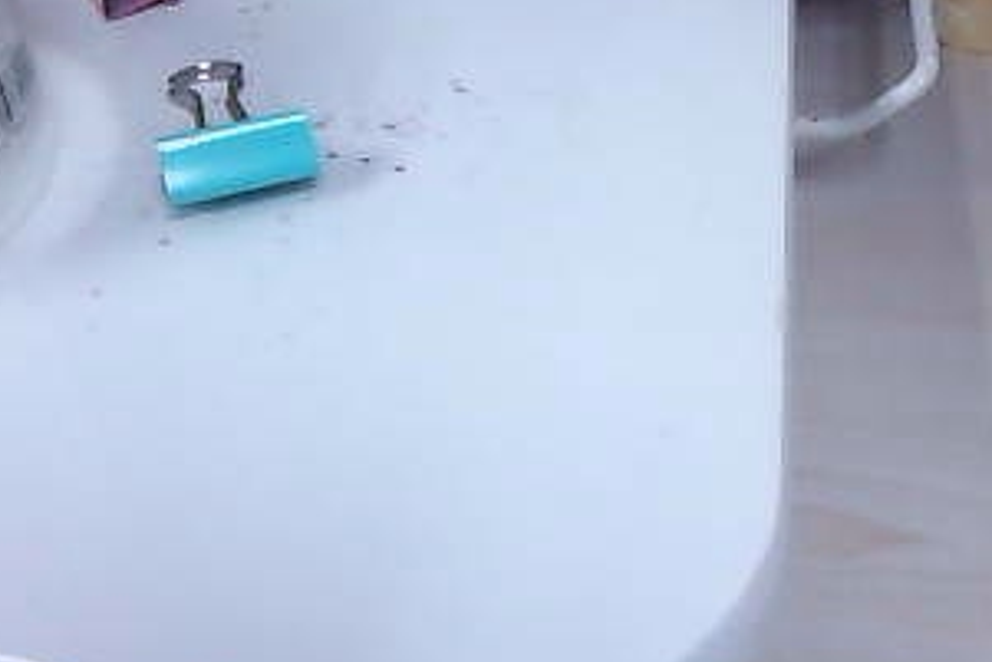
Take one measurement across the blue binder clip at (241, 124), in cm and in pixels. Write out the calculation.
Actual span ≈ 2.4 cm
Opposite edges: (157, 142), (299, 112)
Span in pixels = √((299 − 157)² + (142 − 112)²) = 145 px
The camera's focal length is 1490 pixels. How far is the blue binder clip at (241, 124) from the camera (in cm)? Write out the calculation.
Distance = focal length × actual span ÷ span in pixels = 1490 × 2.4 ÷ 145 = 24.7 cm
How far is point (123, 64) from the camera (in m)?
0.295
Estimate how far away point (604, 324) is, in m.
0.237
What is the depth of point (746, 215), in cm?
25.9
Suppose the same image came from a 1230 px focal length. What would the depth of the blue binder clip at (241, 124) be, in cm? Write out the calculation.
Distance = focal length × actual span ÷ span in pixels = 1230 × 2.4 ÷ 145 = 20.4 cm
